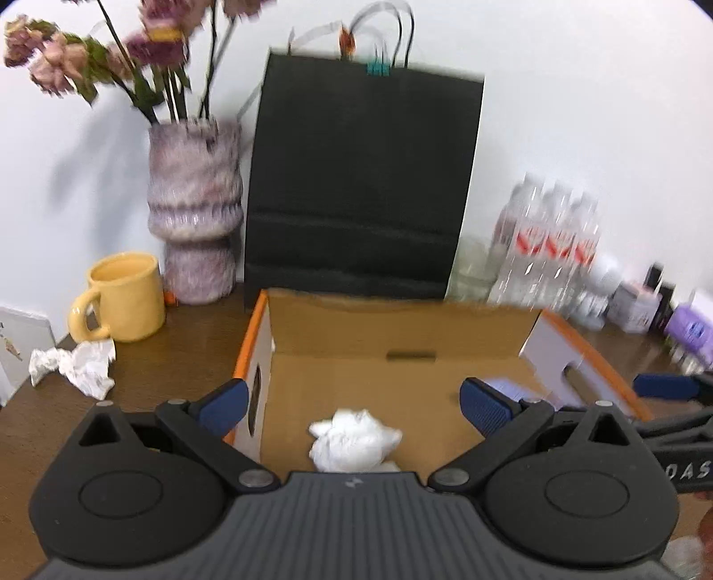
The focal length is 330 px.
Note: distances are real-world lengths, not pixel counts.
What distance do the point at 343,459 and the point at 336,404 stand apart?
8.8cm

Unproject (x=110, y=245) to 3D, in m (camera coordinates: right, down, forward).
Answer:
(-0.444, -0.097, 0.481)

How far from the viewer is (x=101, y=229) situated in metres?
0.467

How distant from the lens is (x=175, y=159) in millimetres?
317

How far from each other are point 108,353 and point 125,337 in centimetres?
4.5

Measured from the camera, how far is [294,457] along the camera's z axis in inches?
9.19

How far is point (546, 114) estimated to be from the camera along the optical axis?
1.353ft

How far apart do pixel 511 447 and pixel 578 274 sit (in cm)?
55.6

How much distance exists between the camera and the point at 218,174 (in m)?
0.352

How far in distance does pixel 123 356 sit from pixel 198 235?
16.7 centimetres

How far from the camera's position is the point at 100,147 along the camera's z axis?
40.5 cm

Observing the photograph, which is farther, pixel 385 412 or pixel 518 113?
pixel 518 113

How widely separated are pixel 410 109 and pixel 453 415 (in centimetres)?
32.5

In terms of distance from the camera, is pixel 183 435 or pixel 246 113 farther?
pixel 246 113

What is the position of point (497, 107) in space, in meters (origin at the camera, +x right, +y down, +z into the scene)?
(0.218, -0.291, 0.413)

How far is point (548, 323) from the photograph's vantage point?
0.349m

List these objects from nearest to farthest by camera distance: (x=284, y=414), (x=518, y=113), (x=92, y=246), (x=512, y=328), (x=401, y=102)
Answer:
(x=284, y=414) < (x=401, y=102) < (x=512, y=328) < (x=518, y=113) < (x=92, y=246)

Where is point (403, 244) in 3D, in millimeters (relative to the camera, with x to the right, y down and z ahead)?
(58, -65, 388)

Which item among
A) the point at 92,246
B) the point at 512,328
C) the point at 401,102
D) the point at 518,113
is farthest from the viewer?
the point at 92,246

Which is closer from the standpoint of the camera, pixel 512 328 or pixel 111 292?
pixel 111 292

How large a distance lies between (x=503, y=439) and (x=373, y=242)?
0.333 meters

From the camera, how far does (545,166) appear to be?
0.453m

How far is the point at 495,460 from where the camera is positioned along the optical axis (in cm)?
6.4
